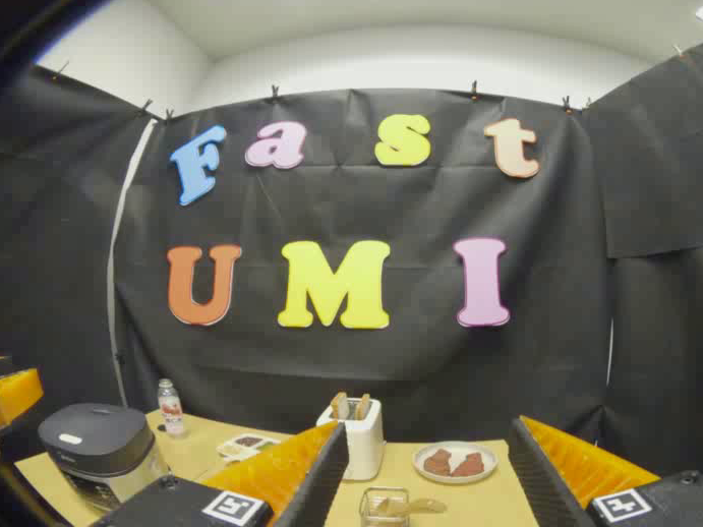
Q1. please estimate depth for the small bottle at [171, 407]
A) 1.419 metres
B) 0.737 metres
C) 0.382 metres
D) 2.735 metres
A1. B

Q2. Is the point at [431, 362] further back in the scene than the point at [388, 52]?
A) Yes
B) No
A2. B

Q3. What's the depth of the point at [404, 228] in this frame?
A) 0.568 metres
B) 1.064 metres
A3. B

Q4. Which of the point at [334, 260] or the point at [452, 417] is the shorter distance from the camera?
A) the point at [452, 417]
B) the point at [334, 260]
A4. A

